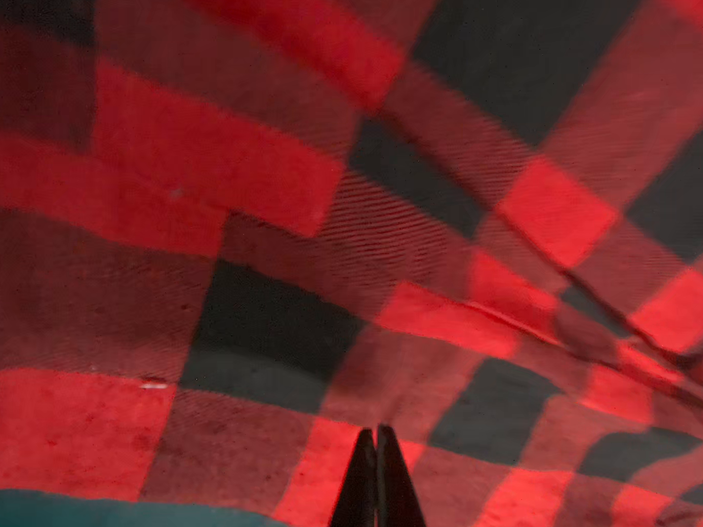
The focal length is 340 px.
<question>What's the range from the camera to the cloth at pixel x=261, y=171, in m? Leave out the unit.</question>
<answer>0.081</answer>
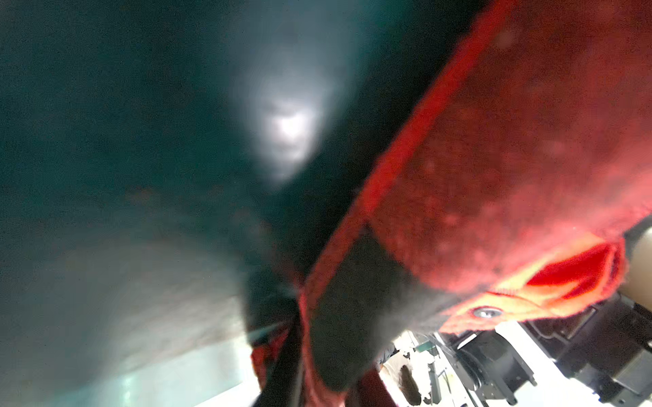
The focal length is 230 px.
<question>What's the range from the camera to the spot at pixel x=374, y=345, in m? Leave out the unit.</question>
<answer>0.057</answer>
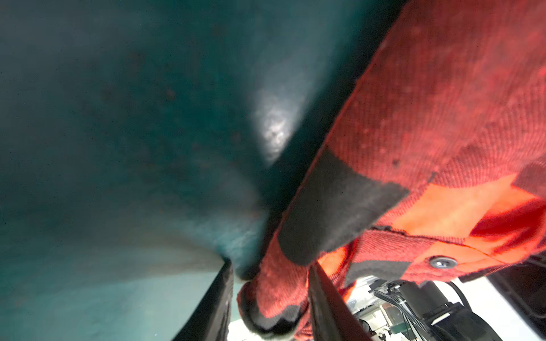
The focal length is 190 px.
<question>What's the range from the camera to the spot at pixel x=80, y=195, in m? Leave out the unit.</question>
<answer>0.045</answer>
